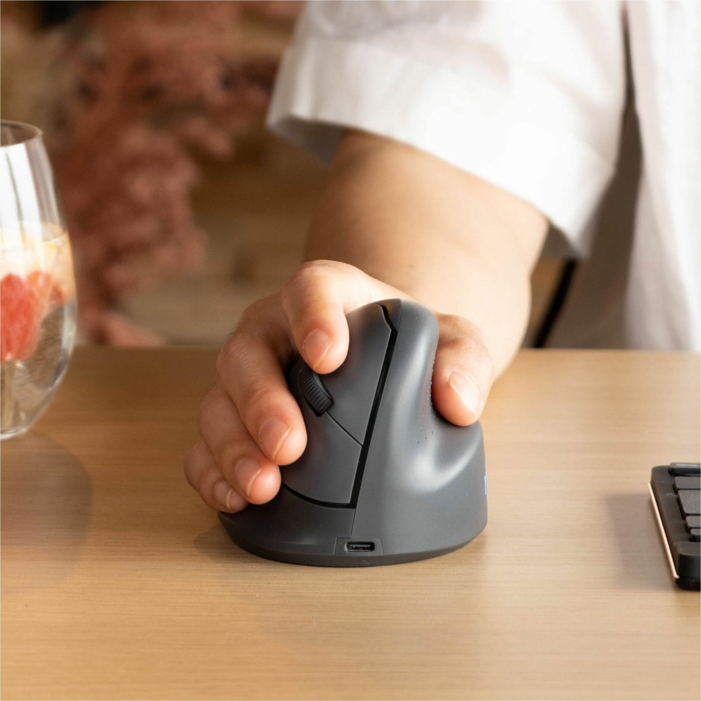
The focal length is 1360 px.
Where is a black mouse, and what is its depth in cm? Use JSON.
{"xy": [373, 457], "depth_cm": 37.5}
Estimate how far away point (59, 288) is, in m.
0.458
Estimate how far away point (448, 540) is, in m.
0.387
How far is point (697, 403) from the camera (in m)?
0.499
